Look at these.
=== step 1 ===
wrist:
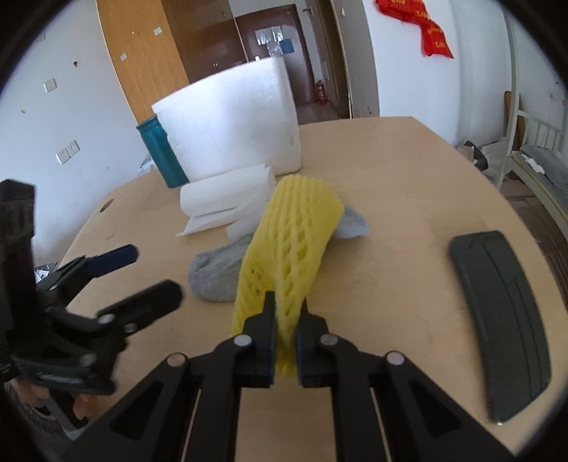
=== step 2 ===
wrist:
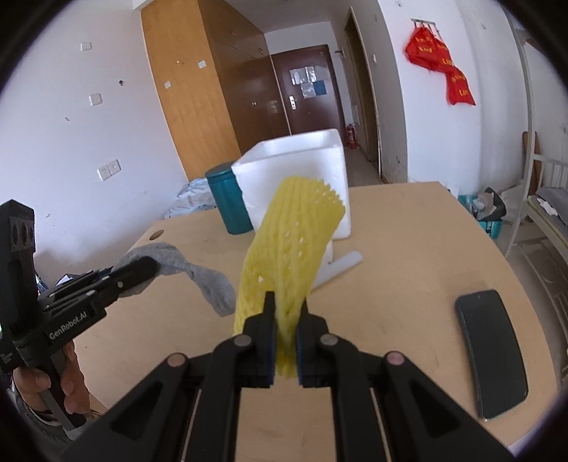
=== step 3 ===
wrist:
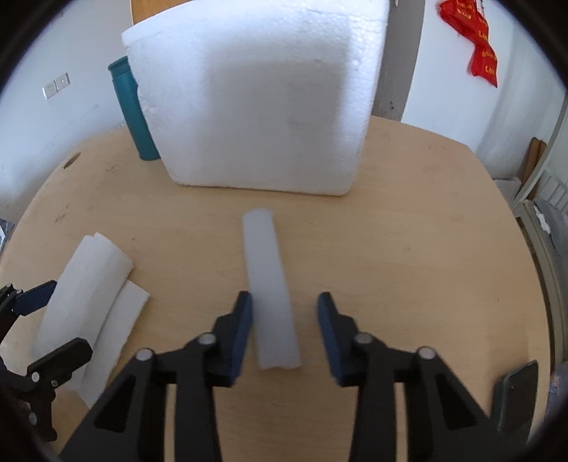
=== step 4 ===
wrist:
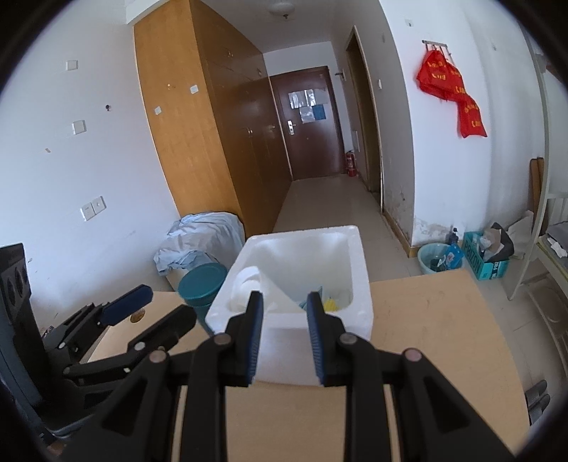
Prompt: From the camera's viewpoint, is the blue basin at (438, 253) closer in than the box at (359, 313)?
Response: No.

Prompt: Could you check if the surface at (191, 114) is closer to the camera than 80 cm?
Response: No.

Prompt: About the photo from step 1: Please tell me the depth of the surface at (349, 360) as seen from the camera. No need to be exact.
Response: Around 6 cm.

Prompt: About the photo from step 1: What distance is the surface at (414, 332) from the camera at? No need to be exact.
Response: Around 12 cm.

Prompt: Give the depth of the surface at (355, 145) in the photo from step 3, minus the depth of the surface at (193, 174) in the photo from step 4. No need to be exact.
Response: -137 cm.

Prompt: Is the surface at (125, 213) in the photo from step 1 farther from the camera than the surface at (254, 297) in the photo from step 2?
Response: Yes.

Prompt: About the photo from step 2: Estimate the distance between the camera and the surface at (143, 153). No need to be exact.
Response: Around 127 cm.

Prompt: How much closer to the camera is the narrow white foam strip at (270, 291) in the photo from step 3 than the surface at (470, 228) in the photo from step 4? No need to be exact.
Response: 115 cm.

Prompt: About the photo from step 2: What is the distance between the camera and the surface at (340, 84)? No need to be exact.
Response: Around 300 cm.

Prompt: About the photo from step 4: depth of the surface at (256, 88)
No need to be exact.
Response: Around 228 cm.

